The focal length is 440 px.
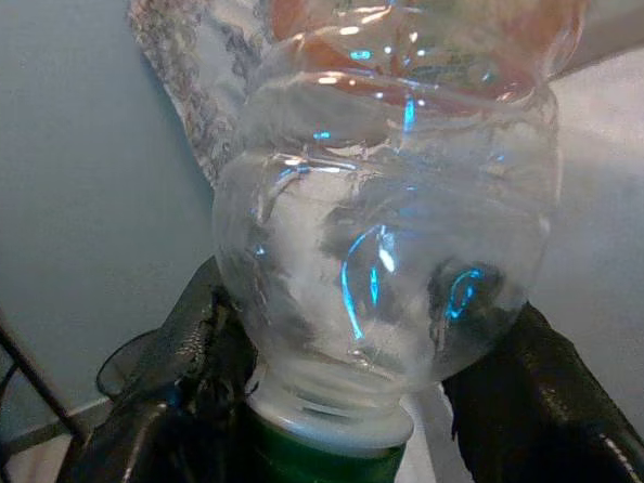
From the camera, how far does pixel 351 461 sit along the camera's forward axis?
0.201 feet

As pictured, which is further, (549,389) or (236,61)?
(236,61)

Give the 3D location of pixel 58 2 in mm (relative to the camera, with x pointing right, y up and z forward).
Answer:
(-587, 531, 955)

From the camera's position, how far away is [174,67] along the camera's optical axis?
3.219ft

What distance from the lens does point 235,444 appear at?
0.063m

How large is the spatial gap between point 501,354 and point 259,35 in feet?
3.451

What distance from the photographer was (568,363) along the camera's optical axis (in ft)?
0.218

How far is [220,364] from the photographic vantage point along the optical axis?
0.065m

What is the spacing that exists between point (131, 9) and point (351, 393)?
1159 millimetres

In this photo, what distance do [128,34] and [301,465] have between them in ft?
3.850

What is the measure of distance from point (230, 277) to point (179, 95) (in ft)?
3.334

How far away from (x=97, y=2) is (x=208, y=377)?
3.862ft

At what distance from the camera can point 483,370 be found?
70 mm

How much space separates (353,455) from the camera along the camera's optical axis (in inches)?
2.41

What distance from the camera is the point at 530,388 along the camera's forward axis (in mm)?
62

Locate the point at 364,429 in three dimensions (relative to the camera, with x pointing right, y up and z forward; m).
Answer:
(0.006, -0.027, 0.062)

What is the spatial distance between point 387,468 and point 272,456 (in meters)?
0.017

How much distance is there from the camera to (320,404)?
0.063 m

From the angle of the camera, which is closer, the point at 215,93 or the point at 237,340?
the point at 237,340

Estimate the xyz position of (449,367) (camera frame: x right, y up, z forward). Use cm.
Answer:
(1.9, -1.9, 6.7)

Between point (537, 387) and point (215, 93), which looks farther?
point (215, 93)
